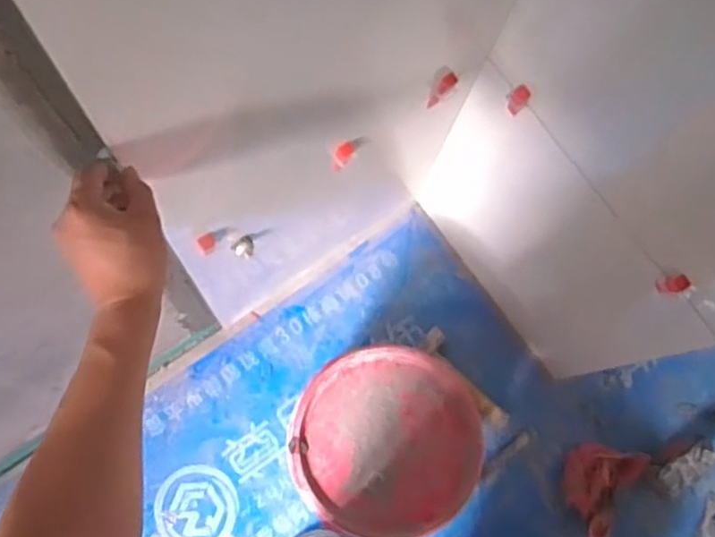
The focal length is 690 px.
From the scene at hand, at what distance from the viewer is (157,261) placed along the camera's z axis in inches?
20.49

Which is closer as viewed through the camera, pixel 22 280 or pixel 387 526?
pixel 22 280

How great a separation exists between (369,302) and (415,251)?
150 mm

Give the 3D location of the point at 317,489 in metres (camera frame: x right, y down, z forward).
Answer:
(-0.065, 0.346, 1.054)

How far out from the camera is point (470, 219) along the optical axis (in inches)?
54.21

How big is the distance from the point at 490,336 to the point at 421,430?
1.334ft

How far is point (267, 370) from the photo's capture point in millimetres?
1403

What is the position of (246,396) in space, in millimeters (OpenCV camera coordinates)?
(-229, 265, 1384)

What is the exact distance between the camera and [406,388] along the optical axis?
3.643ft

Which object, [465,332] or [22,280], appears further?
[465,332]

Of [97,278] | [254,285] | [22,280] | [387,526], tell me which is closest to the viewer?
[97,278]

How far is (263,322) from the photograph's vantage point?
56.53 inches

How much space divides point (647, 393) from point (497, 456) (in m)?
0.346

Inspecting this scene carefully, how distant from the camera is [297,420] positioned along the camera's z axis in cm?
107.8

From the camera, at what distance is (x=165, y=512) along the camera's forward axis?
4.211ft

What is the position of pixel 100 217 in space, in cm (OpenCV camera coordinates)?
(-19.1, -3.6, 50.6)

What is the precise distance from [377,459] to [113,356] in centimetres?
68.6

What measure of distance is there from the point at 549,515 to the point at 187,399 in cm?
76.4

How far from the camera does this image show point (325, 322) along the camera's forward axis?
1.445 metres

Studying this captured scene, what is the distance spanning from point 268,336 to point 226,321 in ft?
0.310

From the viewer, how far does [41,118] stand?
1.638ft

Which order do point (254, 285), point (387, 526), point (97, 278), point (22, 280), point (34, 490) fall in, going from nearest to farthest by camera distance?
point (34, 490) < point (97, 278) < point (22, 280) < point (387, 526) < point (254, 285)
